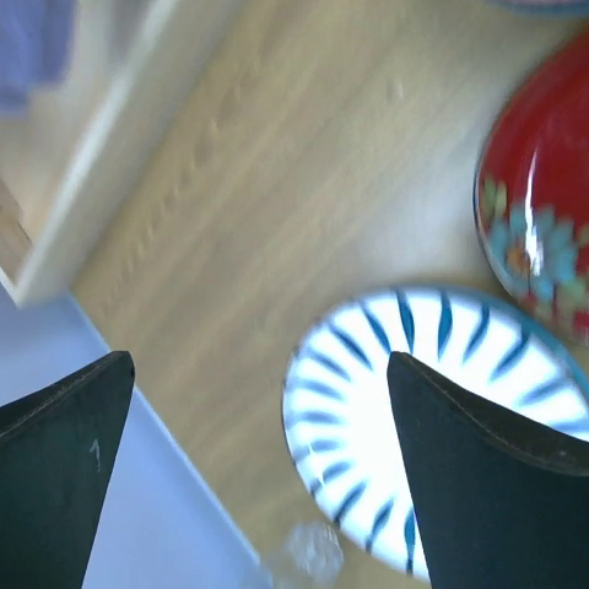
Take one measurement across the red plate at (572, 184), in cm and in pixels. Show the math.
True size ≈ 13.4 cm
Edge pixels: (571, 44), (571, 328)
Size in the image = 328 - 44 = 284 px
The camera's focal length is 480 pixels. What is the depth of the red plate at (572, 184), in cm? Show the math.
Distance from the camera = focal length * true size / size in the image = 480 * 13.4 / 284 = 22.6 cm
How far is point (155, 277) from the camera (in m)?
0.436
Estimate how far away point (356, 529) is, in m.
0.351
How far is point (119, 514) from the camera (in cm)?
44.5
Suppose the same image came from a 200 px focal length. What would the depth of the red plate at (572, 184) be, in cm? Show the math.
Distance from the camera = focal length * true size / size in the image = 200 * 13.4 / 284 = 9.4 cm
